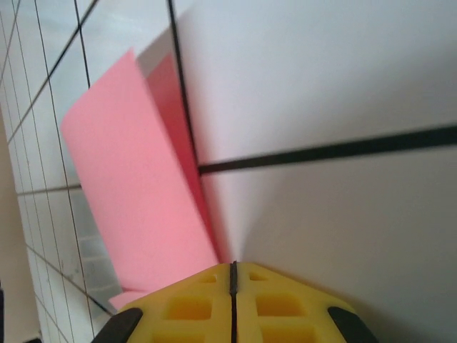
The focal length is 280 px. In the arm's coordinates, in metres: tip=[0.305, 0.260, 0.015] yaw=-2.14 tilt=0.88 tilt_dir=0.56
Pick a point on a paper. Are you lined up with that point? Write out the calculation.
Paper: at (128, 186)
Going straight down, the gripper lands at: (244, 273)
Offset right in the image ≈ -0.067 m
Offset up in the image ≈ 0.023 m
Image right, in the arm's axes = (cos(yaw), sin(yaw)) = (cos(-2.14), sin(-2.14)) = (-0.539, -0.842)
Image up, in the arm's axes = (-sin(yaw), cos(yaw)) = (0.842, -0.539)
Move = offset right × image right + offset up × image up = -0.067 × (-0.539, -0.842) + 0.023 × (0.842, -0.539) = (0.055, 0.044) m
New position = tip + move = (0.305, 0.260) + (0.055, 0.044) = (0.360, 0.304) m
Distance to move = √(0.055² + 0.044²) = 0.070 m
Lined up (within 0.02 m)? 0.070 ≥ 0.02, so no
